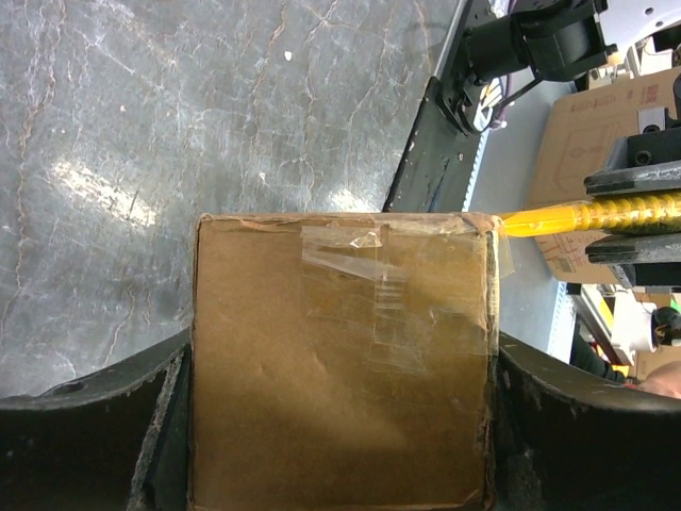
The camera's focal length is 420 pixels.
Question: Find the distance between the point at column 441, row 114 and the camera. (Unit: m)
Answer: 0.466 metres or so.

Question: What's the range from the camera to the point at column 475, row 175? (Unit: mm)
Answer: It's 519 millimetres away.

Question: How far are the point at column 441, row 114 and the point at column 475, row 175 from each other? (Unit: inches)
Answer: Around 3.8 inches, point to point.

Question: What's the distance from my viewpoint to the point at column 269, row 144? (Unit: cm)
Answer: Around 30.3 centimetres.

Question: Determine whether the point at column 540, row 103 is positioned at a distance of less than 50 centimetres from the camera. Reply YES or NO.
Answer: NO

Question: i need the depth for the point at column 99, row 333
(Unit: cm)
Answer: I'd say 22.2 centimetres.

